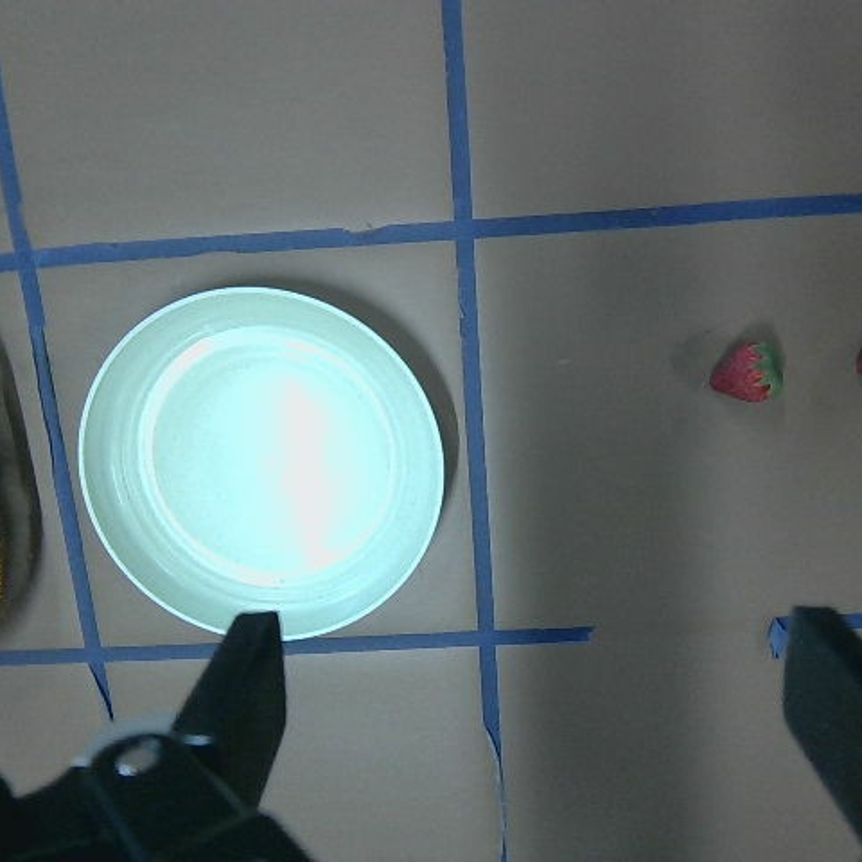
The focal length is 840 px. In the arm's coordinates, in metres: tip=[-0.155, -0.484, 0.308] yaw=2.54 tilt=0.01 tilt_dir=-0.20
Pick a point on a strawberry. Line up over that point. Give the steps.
Strawberry: pixel (747, 376)
Spot straight below the gripper: (511, 381)
Gap right in the picture ≈ 0.120 m
Gap up in the picture ≈ 0.006 m
Picture right, in the arm's axes = (cos(yaw), sin(yaw)) = (cos(2.54), sin(2.54)) = (-0.824, 0.566)
Picture up, in the arm's axes = (-sin(yaw), cos(yaw)) = (-0.566, -0.824)
Move = gap right × picture right + gap up × picture up = 0.120 × (-0.824, 0.566) + 0.006 × (-0.566, -0.824) = (-0.102, 0.063) m
Goal = tip + move = (-0.155, -0.484) + (-0.102, 0.063) = (-0.257, -0.421) m
Length of the move = √((-0.102)² + 0.063²) = 0.120 m
Lined up to begin with (within 0.02 m)? 0.120 ≥ 0.02, so no
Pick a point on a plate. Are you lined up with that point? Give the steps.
Plate: pixel (261, 448)
Spot straight below the gripper: (511, 381)
Gap right in the picture ≈ -0.138 m
Gap up in the picture ≈ -0.035 m
Picture right, in the arm's axes = (cos(yaw), sin(yaw)) = (cos(2.54), sin(2.54)) = (-0.824, 0.566)
Picture up, in the arm's axes = (-sin(yaw), cos(yaw)) = (-0.566, -0.824)
Move = gap right × picture right + gap up × picture up = -0.138 × (-0.824, 0.566) + (-0.035) × (-0.566, -0.824) = (0.134, -0.049) m
Goal = tip + move = (-0.155, -0.484) + (0.134, -0.049) = (-0.021, -0.533) m
Length of the move = √(0.134² + (-0.049)²) = 0.143 m
Lined up (within 0.02 m)? 0.143 ≥ 0.02, so no
